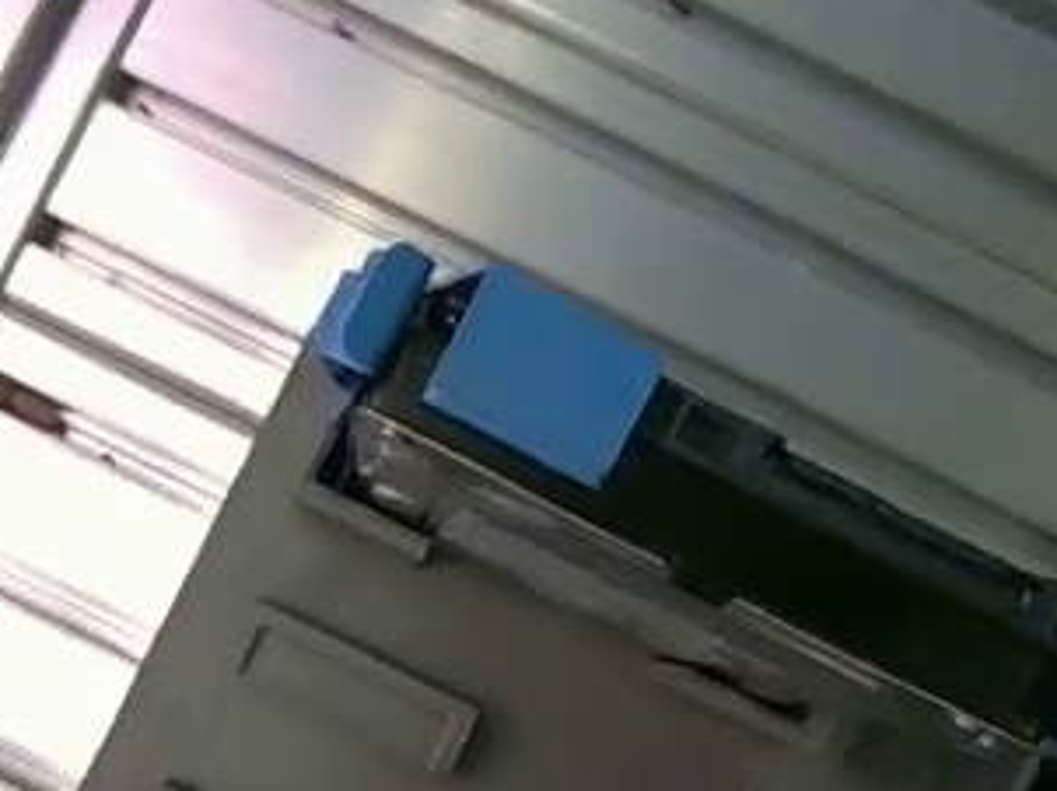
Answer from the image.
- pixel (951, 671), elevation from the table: 155 mm
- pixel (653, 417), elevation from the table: 155 mm
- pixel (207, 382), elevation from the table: 0 mm
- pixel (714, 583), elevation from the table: 155 mm
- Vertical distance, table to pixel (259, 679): 16 mm
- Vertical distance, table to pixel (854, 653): 155 mm
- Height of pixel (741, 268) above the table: 0 mm
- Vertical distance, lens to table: 337 mm
